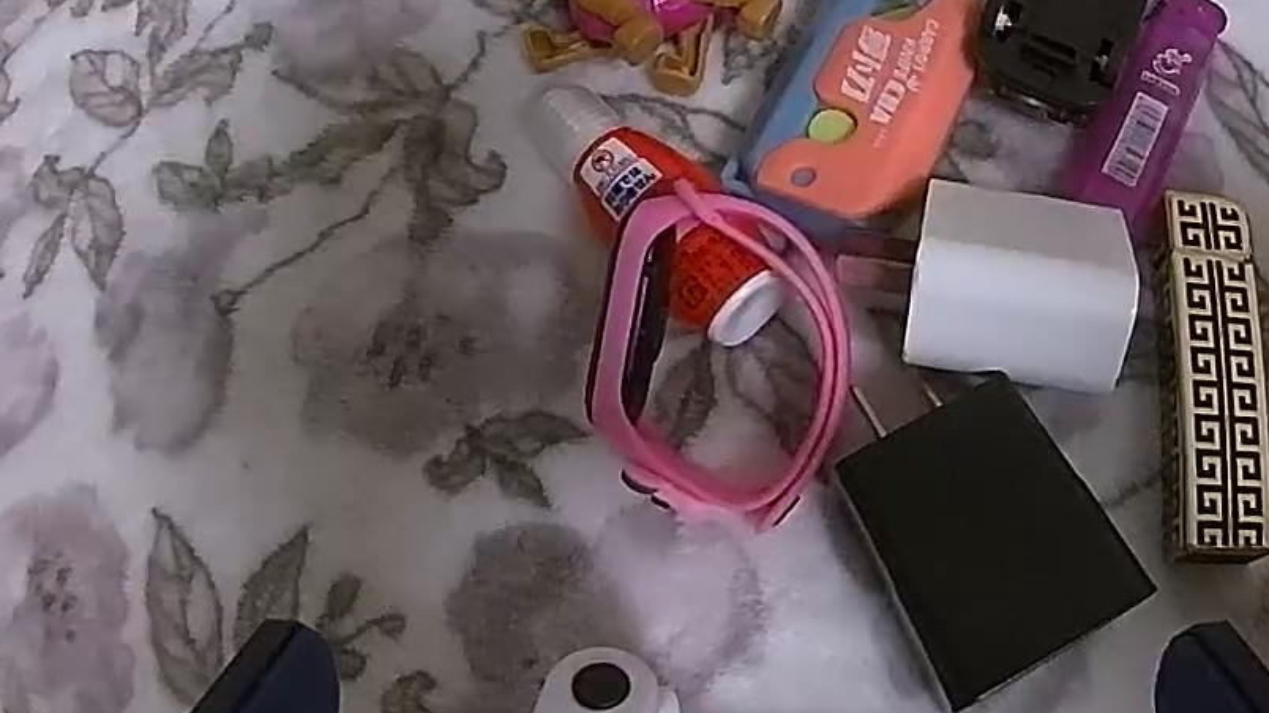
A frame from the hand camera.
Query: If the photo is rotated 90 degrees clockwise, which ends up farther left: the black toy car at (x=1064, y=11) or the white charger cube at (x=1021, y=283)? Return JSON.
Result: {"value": "the white charger cube"}
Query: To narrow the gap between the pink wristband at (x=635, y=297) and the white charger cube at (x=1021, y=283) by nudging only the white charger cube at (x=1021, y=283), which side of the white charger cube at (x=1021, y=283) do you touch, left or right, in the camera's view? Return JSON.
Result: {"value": "right"}
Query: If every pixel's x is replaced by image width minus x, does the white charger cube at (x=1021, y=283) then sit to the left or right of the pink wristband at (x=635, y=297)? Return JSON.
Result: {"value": "left"}
